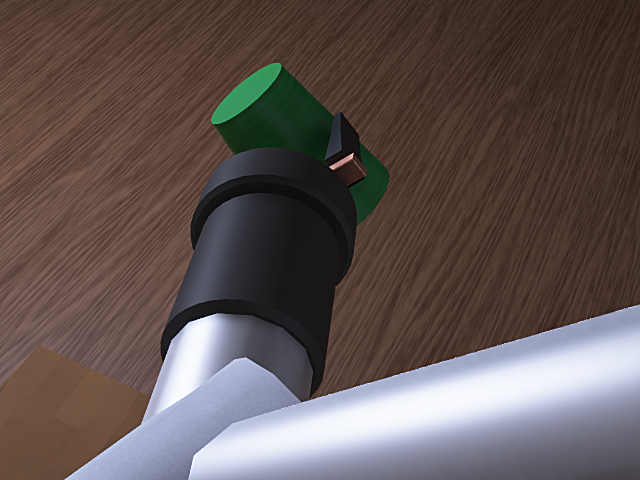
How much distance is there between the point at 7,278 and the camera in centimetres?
208.0

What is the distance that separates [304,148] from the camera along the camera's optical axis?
1.326 feet

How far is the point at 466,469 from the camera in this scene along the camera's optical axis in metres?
0.165

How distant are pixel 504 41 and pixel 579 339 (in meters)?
2.825

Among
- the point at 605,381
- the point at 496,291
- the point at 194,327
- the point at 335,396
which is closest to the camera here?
the point at 605,381

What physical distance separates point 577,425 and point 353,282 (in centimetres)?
188.6

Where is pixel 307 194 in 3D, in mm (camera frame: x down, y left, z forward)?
(-21, 6, 342)

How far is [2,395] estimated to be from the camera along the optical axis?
74.3cm

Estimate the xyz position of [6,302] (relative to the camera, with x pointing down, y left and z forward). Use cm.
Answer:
(16.7, 83.9, 202.2)

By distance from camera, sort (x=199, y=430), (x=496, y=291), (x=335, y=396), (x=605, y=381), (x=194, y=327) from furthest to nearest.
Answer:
(x=496, y=291) > (x=194, y=327) > (x=199, y=430) > (x=335, y=396) > (x=605, y=381)

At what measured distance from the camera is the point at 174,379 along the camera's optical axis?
266mm

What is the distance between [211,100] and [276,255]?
93.79 inches

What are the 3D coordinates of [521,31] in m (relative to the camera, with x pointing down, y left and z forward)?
(-0.788, -0.761, 2.856)

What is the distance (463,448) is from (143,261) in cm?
201.2

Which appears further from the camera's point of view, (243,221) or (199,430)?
(243,221)

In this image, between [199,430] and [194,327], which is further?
[194,327]

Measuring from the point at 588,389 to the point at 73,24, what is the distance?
3130 millimetres

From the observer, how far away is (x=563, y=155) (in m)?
2.366

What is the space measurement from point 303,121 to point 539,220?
6.185 feet

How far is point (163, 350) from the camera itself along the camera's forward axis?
0.303 m

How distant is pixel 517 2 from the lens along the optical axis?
300.0cm

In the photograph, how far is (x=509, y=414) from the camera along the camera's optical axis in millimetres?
163

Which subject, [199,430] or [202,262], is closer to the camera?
[199,430]
